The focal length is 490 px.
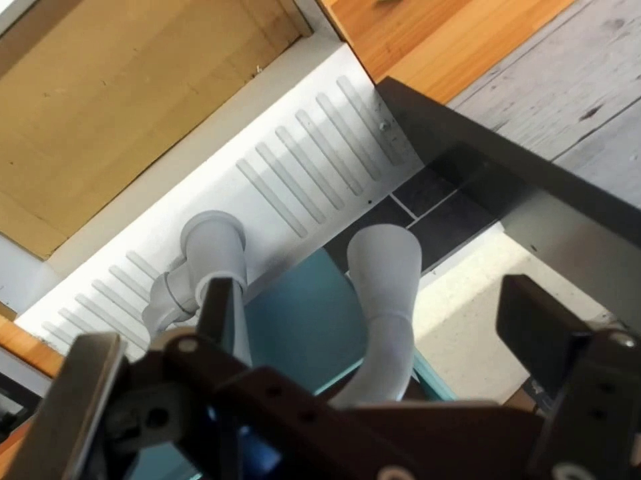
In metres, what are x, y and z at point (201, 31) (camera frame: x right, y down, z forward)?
(-0.098, -0.172, 0.397)

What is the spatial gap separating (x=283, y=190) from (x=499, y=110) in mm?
159

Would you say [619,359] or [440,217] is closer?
[619,359]

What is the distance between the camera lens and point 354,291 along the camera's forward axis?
0.286 metres

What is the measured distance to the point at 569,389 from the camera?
0.095 metres

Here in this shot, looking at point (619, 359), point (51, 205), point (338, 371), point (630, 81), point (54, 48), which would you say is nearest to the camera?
point (619, 359)

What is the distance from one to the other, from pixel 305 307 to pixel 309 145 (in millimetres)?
125

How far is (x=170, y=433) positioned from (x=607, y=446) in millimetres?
87

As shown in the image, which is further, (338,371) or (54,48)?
(54,48)

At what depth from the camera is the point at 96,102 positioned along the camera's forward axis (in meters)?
0.398

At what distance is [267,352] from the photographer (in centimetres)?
29.8

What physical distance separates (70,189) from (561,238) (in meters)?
0.388

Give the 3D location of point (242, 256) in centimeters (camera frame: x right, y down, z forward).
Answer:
(-5.6, 1.2, 34.3)

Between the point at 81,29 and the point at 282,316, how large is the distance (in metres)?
0.272

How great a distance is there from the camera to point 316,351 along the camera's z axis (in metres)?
0.272

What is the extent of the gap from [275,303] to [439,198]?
0.138 m

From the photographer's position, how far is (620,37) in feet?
1.028

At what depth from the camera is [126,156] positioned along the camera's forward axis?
1.408ft

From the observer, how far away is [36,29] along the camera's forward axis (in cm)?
35.8

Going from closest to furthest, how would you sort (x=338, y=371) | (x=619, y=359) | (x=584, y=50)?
(x=619, y=359)
(x=338, y=371)
(x=584, y=50)

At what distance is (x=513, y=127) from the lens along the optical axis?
1.026ft

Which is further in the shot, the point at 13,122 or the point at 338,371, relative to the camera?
the point at 13,122

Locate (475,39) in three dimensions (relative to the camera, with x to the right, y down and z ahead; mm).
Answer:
(109, -142, 356)
